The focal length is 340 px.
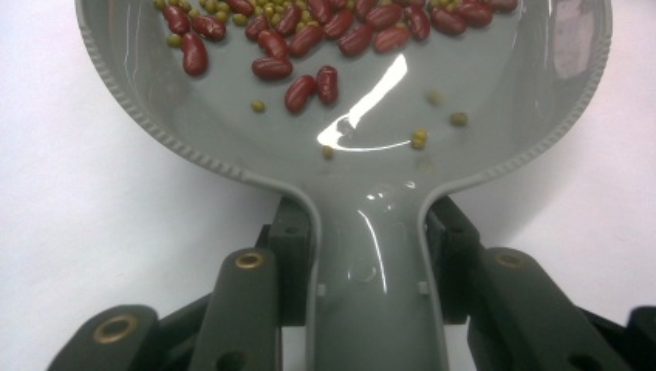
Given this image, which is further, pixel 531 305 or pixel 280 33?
pixel 280 33

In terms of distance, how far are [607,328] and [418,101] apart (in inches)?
3.97

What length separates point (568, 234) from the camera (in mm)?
128

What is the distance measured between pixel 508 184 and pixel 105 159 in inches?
7.18

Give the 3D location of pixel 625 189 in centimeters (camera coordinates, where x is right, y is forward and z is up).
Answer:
(12.3, 13.7, -0.1)

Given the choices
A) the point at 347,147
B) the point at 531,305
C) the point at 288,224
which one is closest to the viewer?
the point at 531,305

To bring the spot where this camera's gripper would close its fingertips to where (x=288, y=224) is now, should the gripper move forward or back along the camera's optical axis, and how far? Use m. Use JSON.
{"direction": "back", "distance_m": 0.034}

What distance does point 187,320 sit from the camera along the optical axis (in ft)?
0.22

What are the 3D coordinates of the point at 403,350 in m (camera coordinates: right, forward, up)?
(0.016, 0.071, -0.035)

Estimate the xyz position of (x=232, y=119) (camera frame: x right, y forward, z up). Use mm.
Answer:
(-38, 134, 26)

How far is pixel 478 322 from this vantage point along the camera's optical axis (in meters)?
0.07

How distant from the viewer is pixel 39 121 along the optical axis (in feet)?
0.54

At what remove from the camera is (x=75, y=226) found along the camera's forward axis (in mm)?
145

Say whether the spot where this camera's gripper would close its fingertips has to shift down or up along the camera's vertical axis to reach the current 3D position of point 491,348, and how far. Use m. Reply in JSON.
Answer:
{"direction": "down", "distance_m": 0.024}

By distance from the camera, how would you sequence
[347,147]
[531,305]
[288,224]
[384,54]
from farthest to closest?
[384,54] → [347,147] → [288,224] → [531,305]

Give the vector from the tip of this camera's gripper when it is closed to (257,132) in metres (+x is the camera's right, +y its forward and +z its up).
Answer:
(-0.037, 0.018, 0.028)

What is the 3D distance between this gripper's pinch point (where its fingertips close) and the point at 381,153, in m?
0.03

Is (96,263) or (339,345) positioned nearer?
(339,345)

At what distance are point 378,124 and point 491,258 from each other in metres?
0.08

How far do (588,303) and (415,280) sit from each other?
8.2 cm

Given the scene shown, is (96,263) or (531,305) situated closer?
(531,305)

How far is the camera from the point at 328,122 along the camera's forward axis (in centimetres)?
13.6

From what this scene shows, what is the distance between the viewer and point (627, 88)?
165 mm

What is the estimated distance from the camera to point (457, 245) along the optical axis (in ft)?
0.24

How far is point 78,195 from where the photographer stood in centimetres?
15.1

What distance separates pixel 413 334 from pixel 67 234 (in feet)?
0.49
